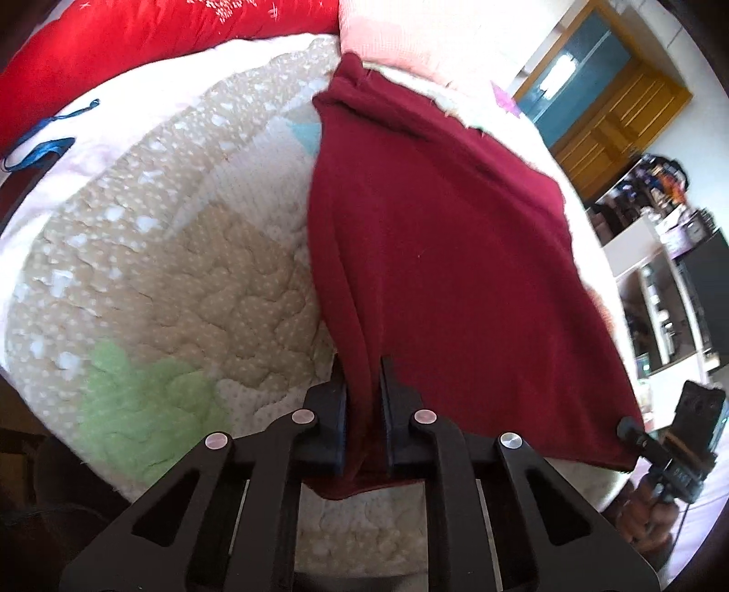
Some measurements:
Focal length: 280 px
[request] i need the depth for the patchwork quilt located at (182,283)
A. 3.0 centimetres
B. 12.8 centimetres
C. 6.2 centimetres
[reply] B
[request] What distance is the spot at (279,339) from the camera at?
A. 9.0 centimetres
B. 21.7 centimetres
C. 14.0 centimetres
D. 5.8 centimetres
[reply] C
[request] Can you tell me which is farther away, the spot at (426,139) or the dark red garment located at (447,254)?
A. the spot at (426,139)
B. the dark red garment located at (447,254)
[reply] A
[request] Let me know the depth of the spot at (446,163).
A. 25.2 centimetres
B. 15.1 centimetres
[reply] A
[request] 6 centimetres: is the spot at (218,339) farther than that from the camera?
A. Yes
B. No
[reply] A
